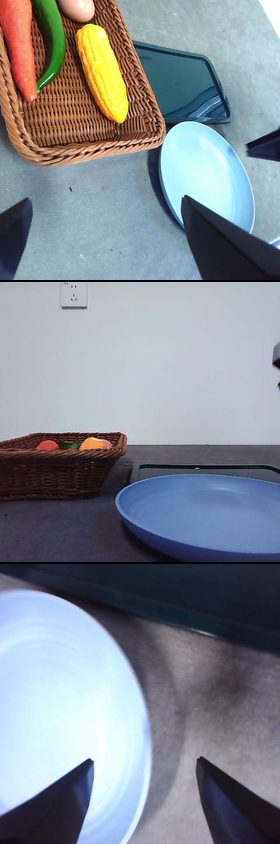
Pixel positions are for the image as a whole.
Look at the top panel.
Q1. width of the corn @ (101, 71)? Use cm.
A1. Around 4.6cm, I'd say.

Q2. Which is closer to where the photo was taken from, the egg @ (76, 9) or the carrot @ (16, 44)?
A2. the carrot

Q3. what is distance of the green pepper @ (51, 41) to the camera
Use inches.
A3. Looks like 13.5in.

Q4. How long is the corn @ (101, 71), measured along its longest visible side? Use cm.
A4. Looks like 13.8cm.

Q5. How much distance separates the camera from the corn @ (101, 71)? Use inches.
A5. 13.4in or so.

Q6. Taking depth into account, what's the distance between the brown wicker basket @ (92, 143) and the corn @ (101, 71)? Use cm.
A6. I'd say 10.4cm.

